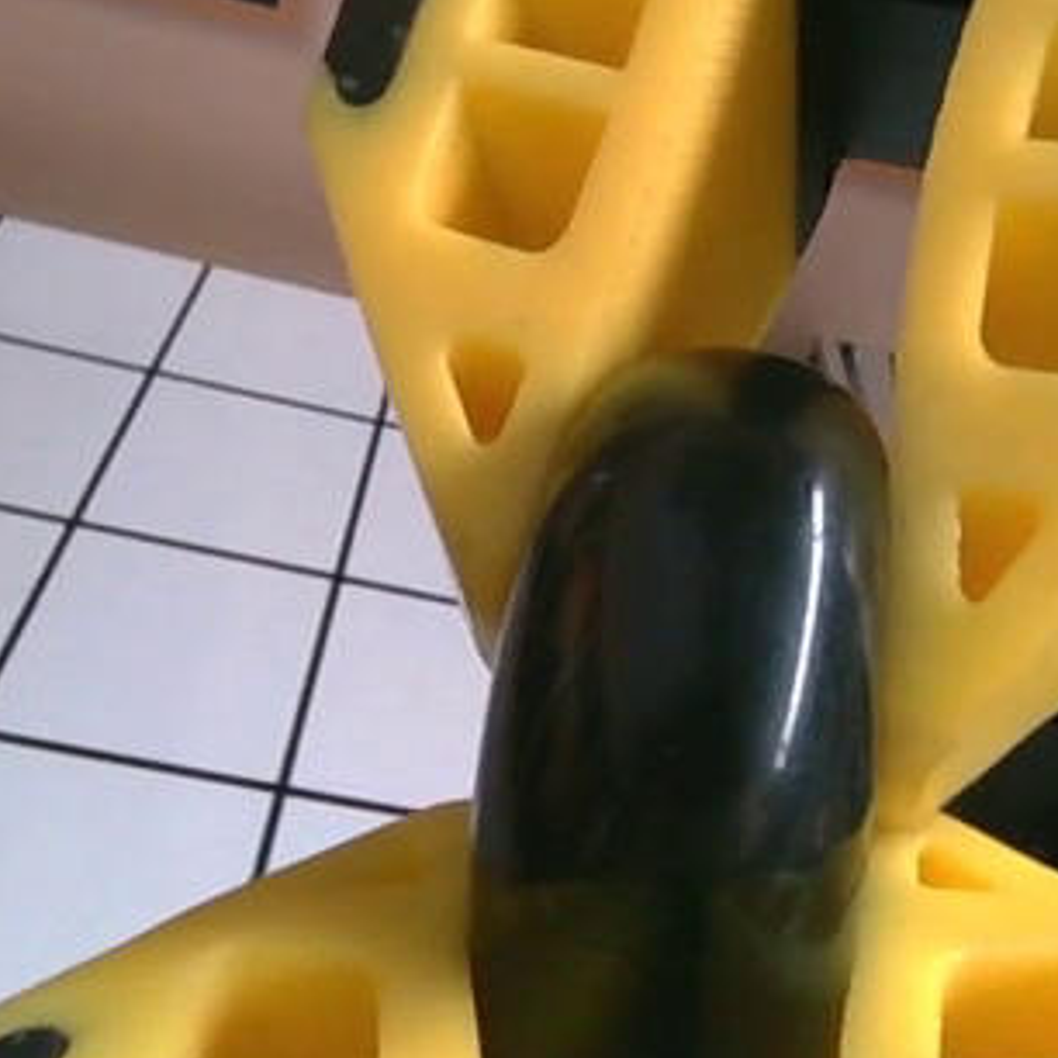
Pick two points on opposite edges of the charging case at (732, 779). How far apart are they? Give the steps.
Actual span: about 1.9 cm
Opposite edges: (485, 746), (869, 798)
Span in pixels = sqrt((869 - 485)^2 + (798 - 746)^2) = 388 px
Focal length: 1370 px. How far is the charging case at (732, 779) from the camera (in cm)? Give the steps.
Distance = focal length * actual span / span in pixels = 1370 * 1.9 / 388 = 6.7 cm
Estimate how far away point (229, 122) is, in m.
0.694
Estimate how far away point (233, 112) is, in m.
0.692
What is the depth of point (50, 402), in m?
0.558
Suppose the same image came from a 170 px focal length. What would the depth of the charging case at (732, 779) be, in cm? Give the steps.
Distance = focal length * actual span / span in pixels = 170 * 1.9 / 388 = 0.8 cm
